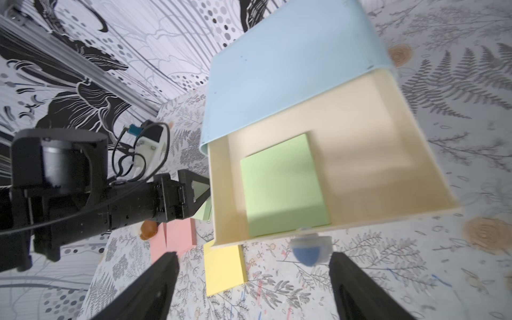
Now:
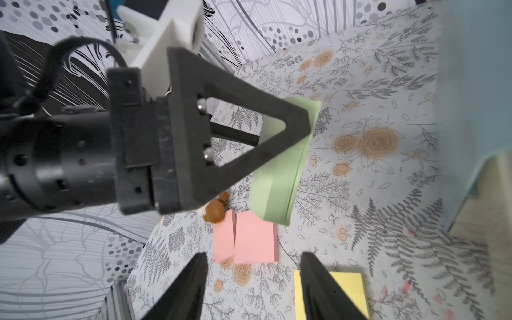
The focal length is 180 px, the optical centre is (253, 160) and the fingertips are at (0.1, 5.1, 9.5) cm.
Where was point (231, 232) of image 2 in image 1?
[163, 239]
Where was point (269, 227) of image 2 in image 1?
[188, 222]
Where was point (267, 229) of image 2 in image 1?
[187, 224]
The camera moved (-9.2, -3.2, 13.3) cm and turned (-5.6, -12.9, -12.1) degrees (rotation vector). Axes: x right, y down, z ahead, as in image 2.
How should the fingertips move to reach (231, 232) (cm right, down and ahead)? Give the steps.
In image 1: (163, 239)
Lens distortion: small
Corrected for the turn = (163, 239) rotated by (5.6, 12.9, 12.1) degrees = (200, 199)
Parallax in y = 199 - 232 = -33 px
Pixels from centre = 199 - 160 = 39 px
Depth = (focal length * move down - pixels from centre * move ahead) / parallax = (180 * (-3.2) - 39 * 13.3) / (-33) = (-576 - 518.7) / (-33) = -1094.7 / (-33) = 33.2 cm
Right of the camera: about -4.1 cm
Down from the camera: about 12.6 cm
Offset = (right, down, depth) - fingertips = (-4.1, 12.6, 33.2) - (0.1, 5.1, 9.5) = (-4.2, 7.5, 23.7) cm
Would closing now pinch that exact spot? no
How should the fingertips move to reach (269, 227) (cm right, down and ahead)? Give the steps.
In image 1: (188, 222)
Lens distortion: small
Corrected for the turn = (188, 222) rotated by (5.6, 12.9, 12.1) degrees = (223, 190)
Parallax in x = 223 - 269 = -46 px
Pixels from centre = 223 - 253 = -30 px
Depth = (focal length * move right - pixels from centre * move ahead) / parallax = (180 * (-9.2) - (-30) * 13.3) / (-46) = (-1656 - (-399)) / (-46) = -1257 / (-46) = 27.3 cm
Right of the camera: about 2.5 cm
Down from the camera: about 9.5 cm
Offset = (right, down, depth) - fingertips = (2.5, 9.5, 27.3) - (0.1, 5.1, 9.5) = (2.4, 4.4, 17.8) cm
Would closing now pinch that exact spot? no
